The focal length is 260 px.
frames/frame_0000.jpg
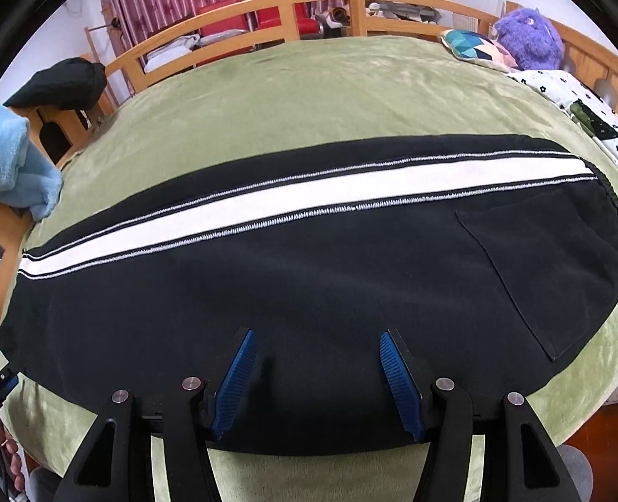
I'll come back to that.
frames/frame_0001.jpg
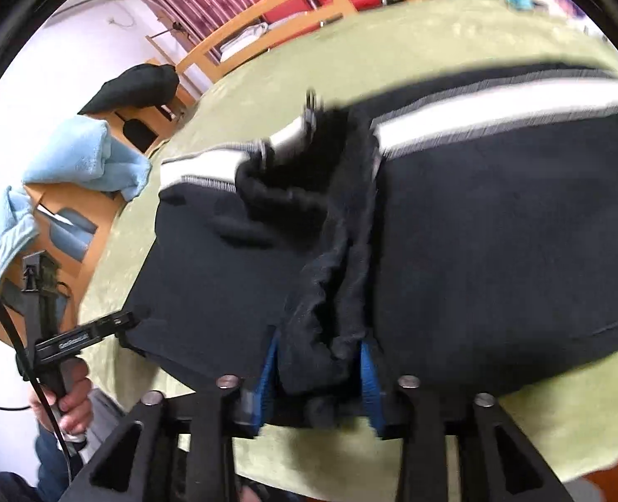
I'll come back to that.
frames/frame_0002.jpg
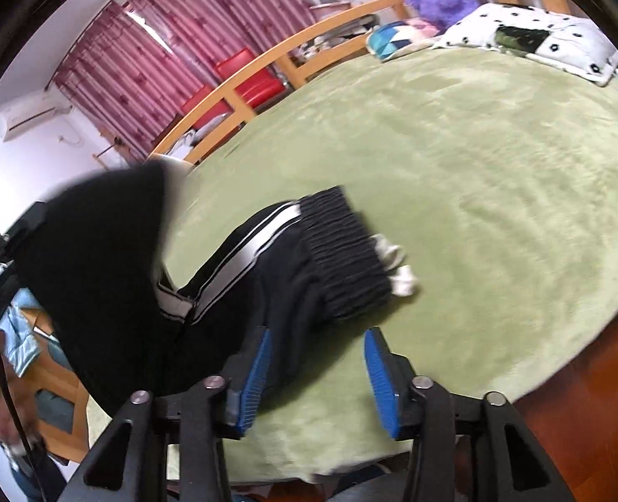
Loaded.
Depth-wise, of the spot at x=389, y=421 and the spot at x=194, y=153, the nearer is the spot at x=389, y=421.
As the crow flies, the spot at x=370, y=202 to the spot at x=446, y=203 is 9.4 cm.
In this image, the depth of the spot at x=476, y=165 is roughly 23.6 cm.
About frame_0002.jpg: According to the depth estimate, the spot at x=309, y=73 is 95.7 cm from the camera.
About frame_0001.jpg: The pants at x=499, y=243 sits 10.4 cm from the camera.
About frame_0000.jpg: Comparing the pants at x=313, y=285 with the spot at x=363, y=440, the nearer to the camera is the spot at x=363, y=440.
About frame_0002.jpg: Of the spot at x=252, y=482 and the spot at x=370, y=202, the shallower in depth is the spot at x=252, y=482.
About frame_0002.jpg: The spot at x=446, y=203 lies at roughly 23.2 cm from the camera.
